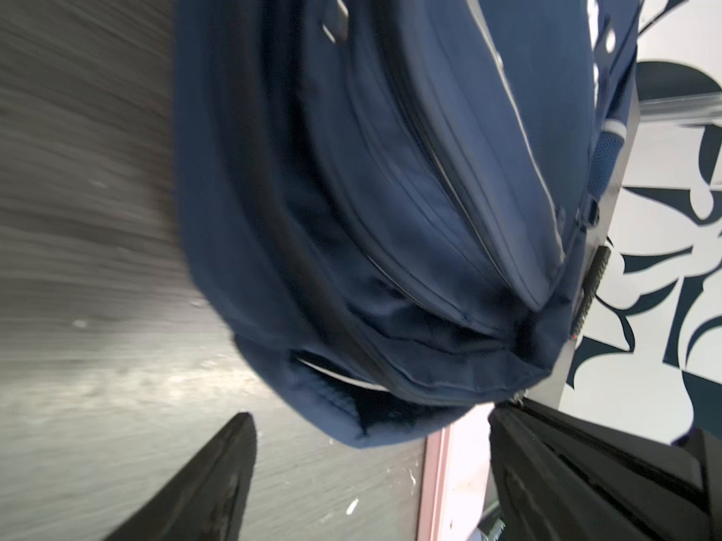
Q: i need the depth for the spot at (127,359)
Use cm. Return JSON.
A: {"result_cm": 12}
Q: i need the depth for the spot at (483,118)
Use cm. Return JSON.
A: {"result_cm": 12}
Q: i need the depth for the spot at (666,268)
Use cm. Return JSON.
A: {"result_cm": 60}
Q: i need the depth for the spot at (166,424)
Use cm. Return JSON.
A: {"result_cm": 13}
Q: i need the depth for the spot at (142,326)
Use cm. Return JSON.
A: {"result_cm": 12}
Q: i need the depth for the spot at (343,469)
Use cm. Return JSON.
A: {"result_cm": 22}
